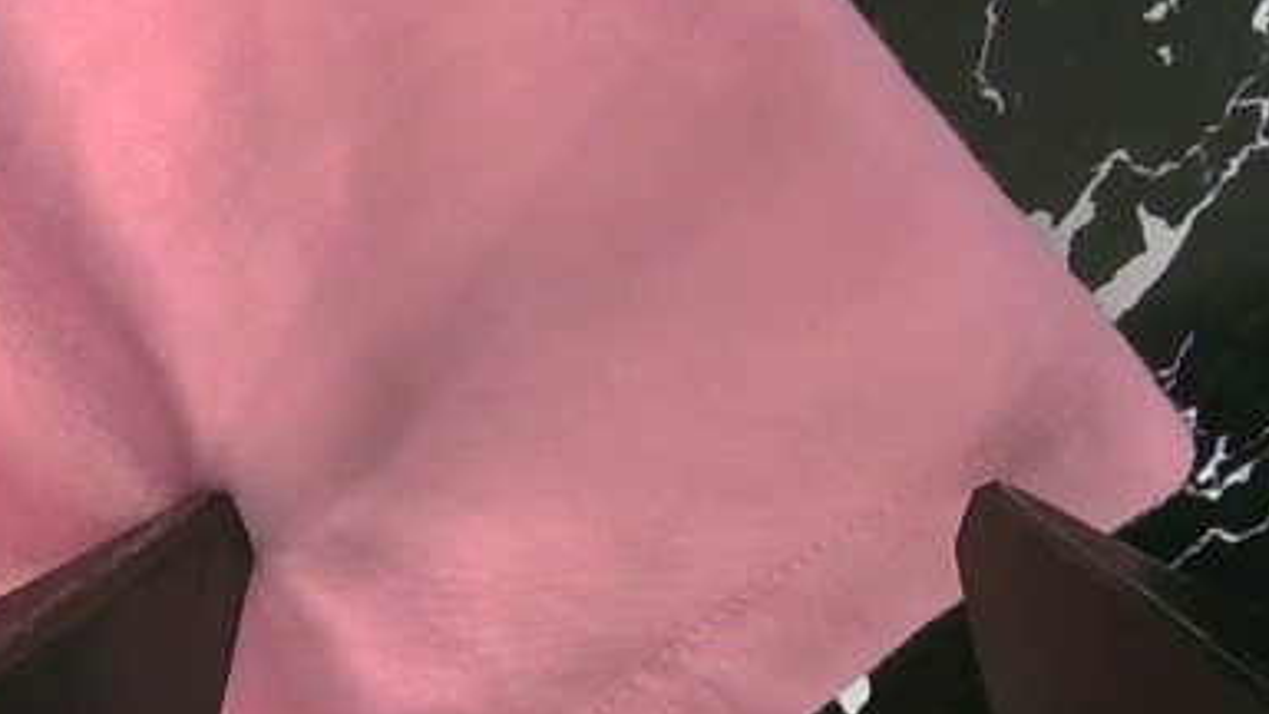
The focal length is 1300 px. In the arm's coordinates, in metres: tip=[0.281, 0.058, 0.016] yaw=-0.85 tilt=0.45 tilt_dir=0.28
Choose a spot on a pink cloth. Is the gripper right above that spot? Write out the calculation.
Pink cloth: at (160, 24)
Going straight down, the gripper lands at: (585, 513)
Offset right in the picture ≈ -0.038 m
Offset up in the picture ≈ 0.058 m
Picture right, in the arm's axes = (cos(yaw), sin(yaw)) = (cos(-0.85), sin(-0.85)) = (0.660, -0.751)
Picture up, in the arm's axes = (-sin(yaw), cos(yaw)) = (0.751, 0.660)
Move = offset right * picture right + offset up * picture up = -0.038 * (0.660, -0.751) + 0.058 * (0.751, 0.660) = (0.018, 0.067) m
New position = tip + move = (0.281, 0.058) + (0.018, 0.067) = (0.299, 0.125) m
Distance to move = sqrt(0.018^2 + 0.067^2) = 0.069 m
Lined up (within 0.02 m)? 0.069 >= 0.02, so no
